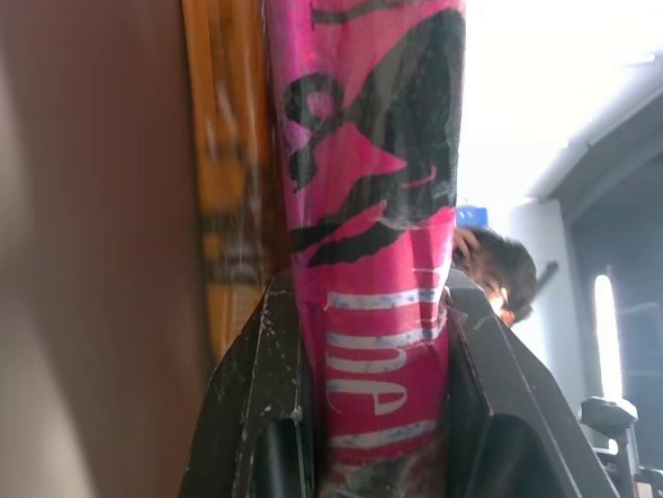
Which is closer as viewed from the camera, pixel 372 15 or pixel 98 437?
pixel 372 15

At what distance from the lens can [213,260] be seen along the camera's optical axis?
10.8 centimetres

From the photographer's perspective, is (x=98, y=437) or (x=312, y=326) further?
(x=98, y=437)

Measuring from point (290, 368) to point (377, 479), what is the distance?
2.2 cm

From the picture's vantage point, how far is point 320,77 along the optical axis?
0.199 feet

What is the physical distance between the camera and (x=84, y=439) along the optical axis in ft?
0.294

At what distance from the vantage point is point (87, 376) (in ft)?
0.299

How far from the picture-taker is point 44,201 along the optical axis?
0.273 feet

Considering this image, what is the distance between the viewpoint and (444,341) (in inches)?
2.60

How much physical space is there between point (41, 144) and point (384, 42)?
6.8cm

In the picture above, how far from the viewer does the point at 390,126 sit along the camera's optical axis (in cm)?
5.9

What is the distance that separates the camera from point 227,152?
0.100 meters

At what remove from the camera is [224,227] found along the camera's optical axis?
0.104 m

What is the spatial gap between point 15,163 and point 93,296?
0.101ft

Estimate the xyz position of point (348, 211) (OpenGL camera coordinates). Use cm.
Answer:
(0.2, 0.5, -6.0)

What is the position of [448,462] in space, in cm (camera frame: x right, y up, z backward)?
(1.8, -3.2, -6.7)

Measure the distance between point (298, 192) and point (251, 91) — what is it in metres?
0.042

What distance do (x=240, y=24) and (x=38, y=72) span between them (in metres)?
0.041

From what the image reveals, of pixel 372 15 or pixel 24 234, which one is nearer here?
pixel 372 15

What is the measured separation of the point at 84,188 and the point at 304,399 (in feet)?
0.222

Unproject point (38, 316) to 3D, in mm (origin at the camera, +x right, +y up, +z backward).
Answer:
(-54, -12, -80)
